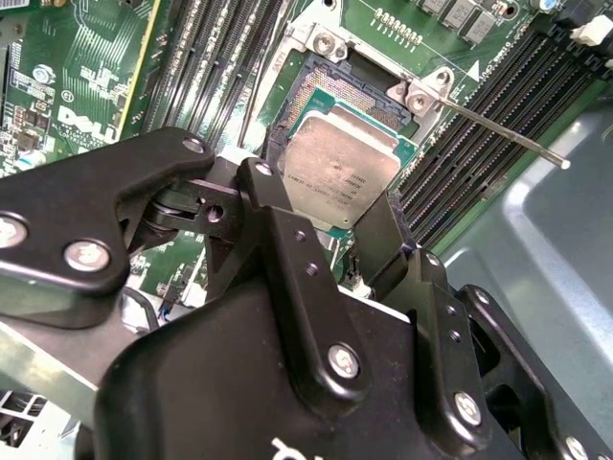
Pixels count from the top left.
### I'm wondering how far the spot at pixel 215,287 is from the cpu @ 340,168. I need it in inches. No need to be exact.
3 in

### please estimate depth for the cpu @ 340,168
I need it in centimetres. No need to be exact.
15 cm

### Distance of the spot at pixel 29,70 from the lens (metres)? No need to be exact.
0.16 m

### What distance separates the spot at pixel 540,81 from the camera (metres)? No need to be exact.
0.16 m

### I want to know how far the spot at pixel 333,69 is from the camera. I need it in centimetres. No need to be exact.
15 cm

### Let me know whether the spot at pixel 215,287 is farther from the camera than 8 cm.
yes

